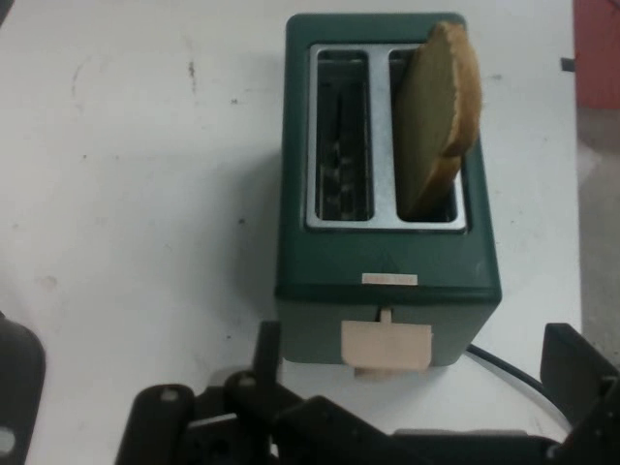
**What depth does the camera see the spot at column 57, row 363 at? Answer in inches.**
18.6

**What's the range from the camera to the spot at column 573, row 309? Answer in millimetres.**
490

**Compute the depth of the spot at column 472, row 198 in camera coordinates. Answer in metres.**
0.349

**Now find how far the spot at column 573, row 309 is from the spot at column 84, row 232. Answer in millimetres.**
424

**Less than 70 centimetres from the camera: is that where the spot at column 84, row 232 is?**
yes

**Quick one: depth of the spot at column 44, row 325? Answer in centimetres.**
48.6

